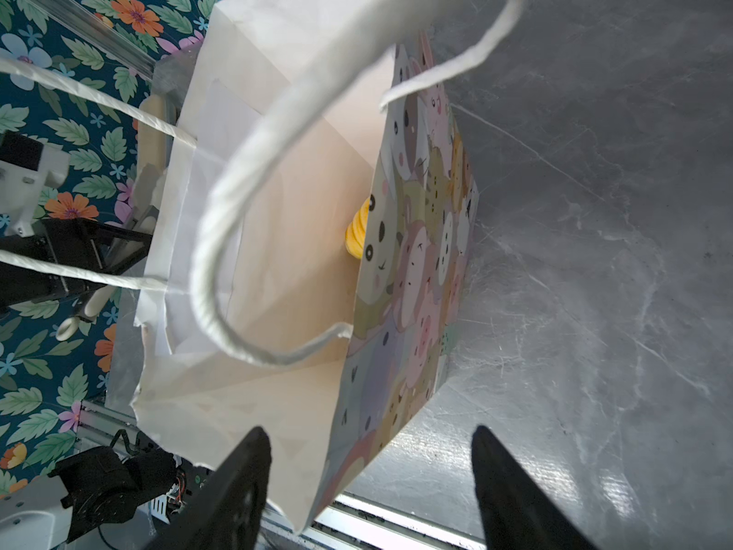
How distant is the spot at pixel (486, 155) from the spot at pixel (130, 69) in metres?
0.865
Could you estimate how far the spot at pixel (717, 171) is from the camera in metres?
0.270
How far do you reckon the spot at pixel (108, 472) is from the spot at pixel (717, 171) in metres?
0.736
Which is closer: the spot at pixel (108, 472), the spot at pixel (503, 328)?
spot at pixel (503, 328)
